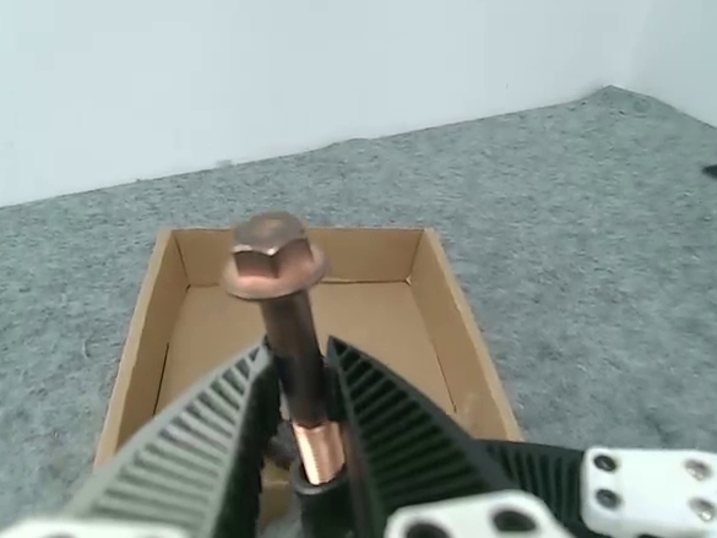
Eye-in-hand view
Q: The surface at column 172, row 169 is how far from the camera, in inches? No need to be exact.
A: Maybe 22 in.
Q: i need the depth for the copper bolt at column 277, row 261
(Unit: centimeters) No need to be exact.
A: About 11 cm.
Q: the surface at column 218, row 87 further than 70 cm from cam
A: No
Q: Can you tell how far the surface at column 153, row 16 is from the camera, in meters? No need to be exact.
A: Roughly 0.47 m from the viewpoint.
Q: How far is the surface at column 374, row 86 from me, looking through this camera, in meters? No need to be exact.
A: The surface at column 374, row 86 sits about 0.60 m away.
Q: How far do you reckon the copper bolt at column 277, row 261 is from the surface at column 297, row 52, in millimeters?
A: It comes to 485 mm.
